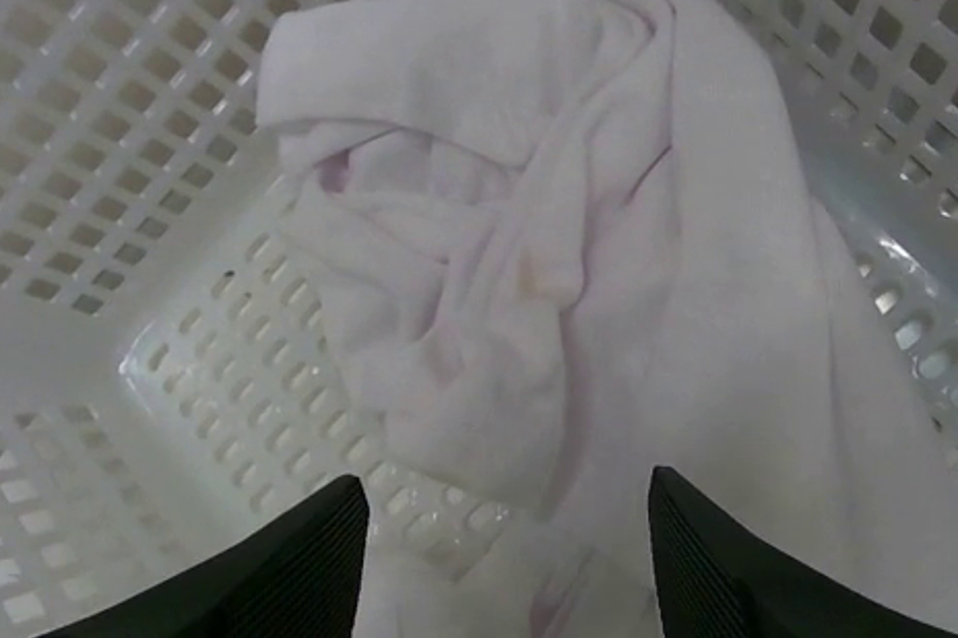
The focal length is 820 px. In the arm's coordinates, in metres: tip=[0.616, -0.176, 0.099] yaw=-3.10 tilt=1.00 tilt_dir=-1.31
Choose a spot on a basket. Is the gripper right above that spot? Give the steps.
Basket: pixel (104, 383)
Where the gripper would land: (592, 482)
Offset right in the image: about -0.148 m
Offset up in the image: about 0.030 m
Image right, in the arm's axes = (cos(yaw), sin(yaw)) = (cos(-3.10), sin(-3.10)) = (-0.999, -0.042)
Image up, in the arm's axes = (-sin(yaw), cos(yaw)) = (0.042, -0.999)
Move = offset right * image right + offset up * image up = -0.148 * (-0.999, -0.042) + 0.030 * (0.042, -0.999) = (0.149, -0.024) m
Target = tip + move = (0.616, -0.176) + (0.149, -0.024) = (0.765, -0.200) m
Length of the move = sqrt(0.149^2 + (-0.024)^2) = 0.151 m
Lined up (within 0.02 m)? 0.151 >= 0.02, so no
